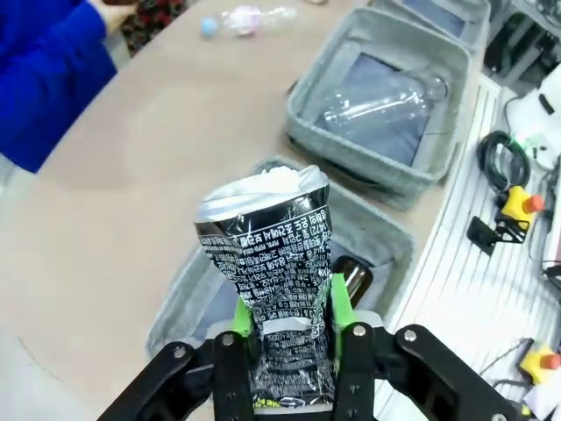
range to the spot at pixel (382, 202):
45.8 cm
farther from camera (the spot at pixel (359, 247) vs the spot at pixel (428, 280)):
the spot at pixel (428, 280)
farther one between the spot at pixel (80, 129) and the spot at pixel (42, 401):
the spot at pixel (80, 129)
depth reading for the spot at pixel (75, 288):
38.3 cm
